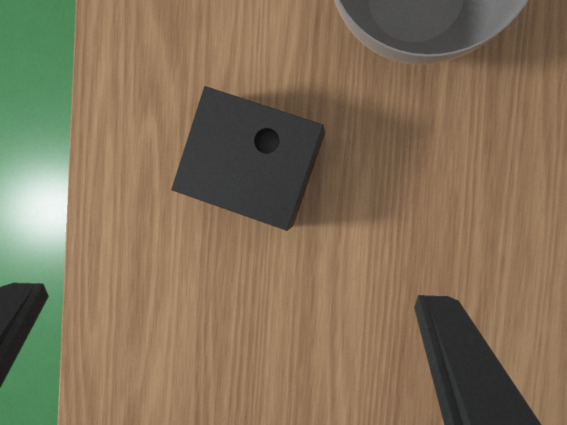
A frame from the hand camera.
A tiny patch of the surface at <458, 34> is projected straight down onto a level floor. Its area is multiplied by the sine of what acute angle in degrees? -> ~43 degrees
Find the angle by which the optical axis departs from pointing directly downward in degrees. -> ~7 degrees
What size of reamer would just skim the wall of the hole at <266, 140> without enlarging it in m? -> ~0.015 m
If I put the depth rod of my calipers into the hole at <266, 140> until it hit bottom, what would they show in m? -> ~0.016 m
